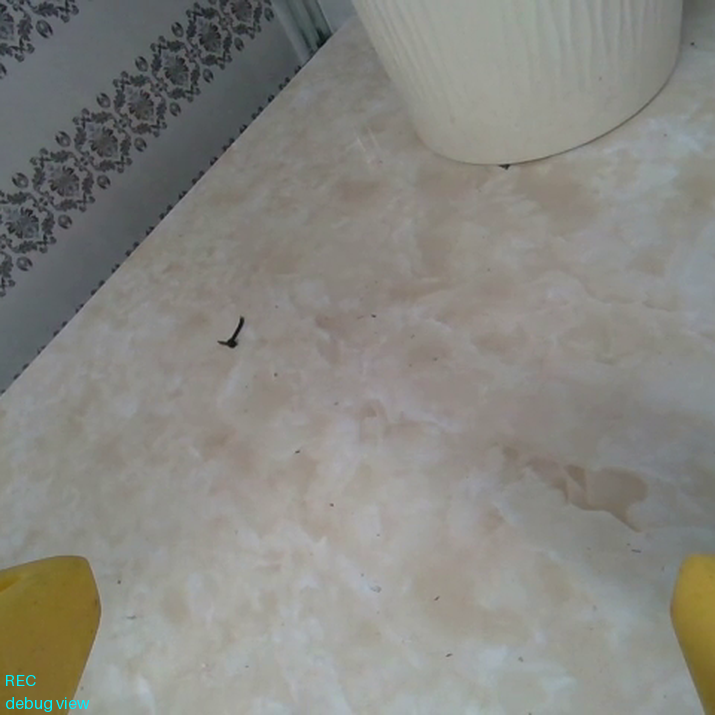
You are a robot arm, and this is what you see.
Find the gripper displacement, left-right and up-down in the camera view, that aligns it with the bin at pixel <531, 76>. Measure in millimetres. Right: 99 mm; up: 76 mm
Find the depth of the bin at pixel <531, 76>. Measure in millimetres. Approximately 383 mm
